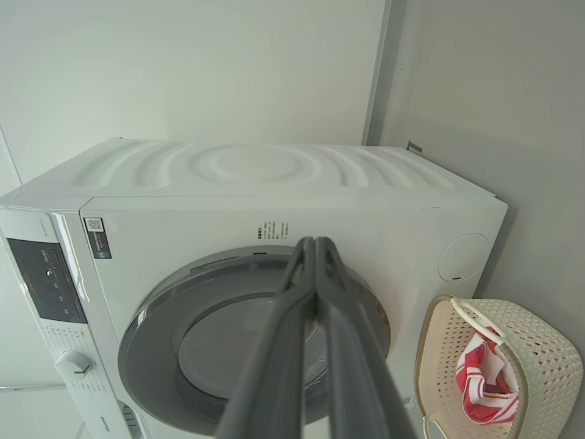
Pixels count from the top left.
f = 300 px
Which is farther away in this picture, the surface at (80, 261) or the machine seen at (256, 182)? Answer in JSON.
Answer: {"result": "machine seen at (256, 182)"}
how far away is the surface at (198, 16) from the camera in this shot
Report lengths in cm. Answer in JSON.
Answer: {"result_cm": 79.5}
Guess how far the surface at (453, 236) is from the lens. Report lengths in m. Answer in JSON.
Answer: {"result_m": 0.461}
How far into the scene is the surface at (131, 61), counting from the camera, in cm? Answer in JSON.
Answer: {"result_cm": 81.5}
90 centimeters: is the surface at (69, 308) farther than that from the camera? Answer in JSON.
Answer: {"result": false}
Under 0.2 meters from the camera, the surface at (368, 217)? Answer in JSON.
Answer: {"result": false}
